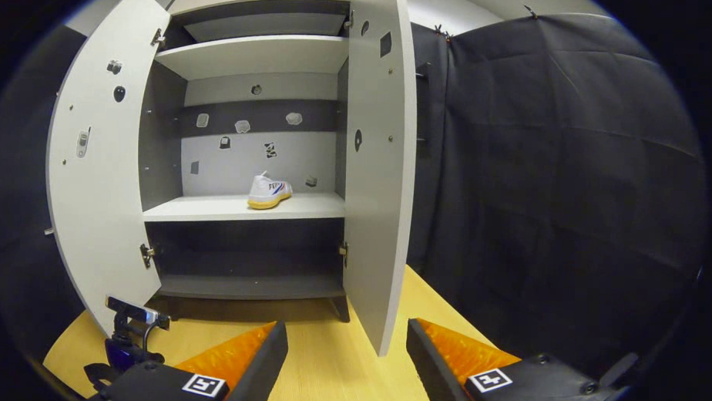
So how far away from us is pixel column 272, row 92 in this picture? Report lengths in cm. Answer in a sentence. The z-distance from the camera to pixel column 272, row 92 is 67.2 cm.
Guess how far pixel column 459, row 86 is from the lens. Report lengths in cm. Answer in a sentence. The distance between the lens and pixel column 459, row 86 is 103.2 cm.
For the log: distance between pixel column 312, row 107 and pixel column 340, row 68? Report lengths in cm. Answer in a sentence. Taking depth into account, pixel column 312, row 107 and pixel column 340, row 68 are 16.9 cm apart.
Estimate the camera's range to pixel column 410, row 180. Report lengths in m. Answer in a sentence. Looking through the camera, pixel column 410, row 180 is about 0.264 m away.
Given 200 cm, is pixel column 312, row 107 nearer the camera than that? yes
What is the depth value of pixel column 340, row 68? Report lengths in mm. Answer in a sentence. The estimated depth of pixel column 340, row 68 from the camera is 645 mm.
